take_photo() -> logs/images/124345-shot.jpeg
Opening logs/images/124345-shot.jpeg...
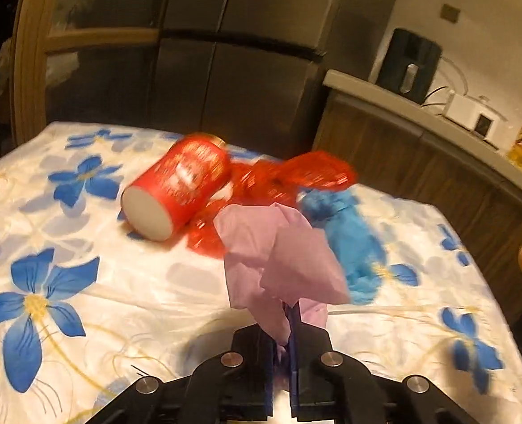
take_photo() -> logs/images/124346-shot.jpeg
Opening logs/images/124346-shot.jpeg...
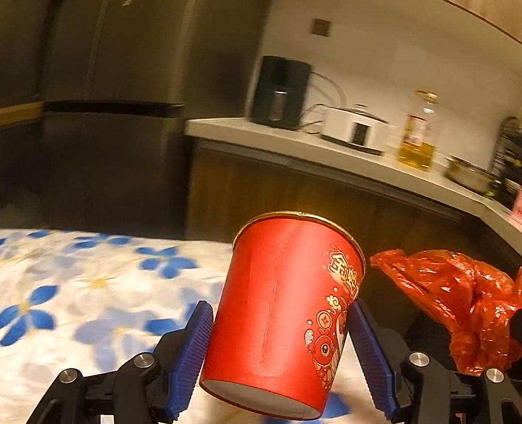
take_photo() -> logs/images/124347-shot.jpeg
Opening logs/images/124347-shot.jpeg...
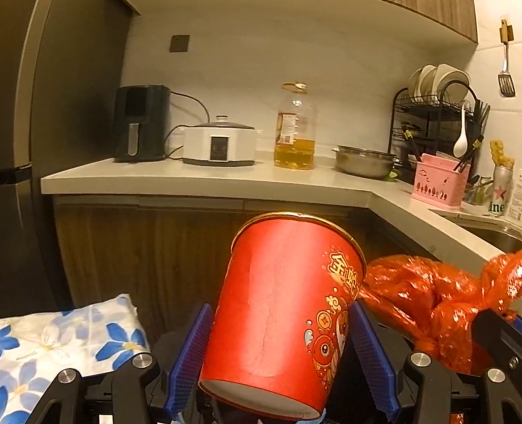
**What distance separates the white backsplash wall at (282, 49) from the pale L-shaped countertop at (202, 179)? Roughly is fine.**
81 cm

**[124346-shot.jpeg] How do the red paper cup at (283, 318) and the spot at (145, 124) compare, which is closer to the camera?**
the red paper cup at (283, 318)

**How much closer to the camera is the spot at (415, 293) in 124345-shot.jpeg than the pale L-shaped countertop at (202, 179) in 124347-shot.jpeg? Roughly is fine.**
46 cm

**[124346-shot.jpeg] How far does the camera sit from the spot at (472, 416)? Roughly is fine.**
4 cm

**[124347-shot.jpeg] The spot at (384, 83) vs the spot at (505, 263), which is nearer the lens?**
the spot at (505, 263)

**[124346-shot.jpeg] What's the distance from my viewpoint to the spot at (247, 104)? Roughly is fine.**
128 cm

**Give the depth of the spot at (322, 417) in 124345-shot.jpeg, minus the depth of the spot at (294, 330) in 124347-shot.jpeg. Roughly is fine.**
-3 cm

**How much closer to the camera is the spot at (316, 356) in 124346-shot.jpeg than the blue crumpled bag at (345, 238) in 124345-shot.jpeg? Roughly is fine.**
13 cm

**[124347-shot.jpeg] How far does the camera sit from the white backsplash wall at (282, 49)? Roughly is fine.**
110 cm

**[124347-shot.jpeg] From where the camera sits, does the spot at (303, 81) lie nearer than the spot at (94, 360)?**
no

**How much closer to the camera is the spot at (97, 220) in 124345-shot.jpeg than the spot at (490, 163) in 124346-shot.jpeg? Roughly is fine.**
85 cm

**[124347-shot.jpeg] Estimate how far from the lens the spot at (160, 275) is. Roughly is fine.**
76 cm

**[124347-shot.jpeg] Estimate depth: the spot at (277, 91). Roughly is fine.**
115 cm

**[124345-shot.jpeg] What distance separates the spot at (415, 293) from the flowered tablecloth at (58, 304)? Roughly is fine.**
29 cm

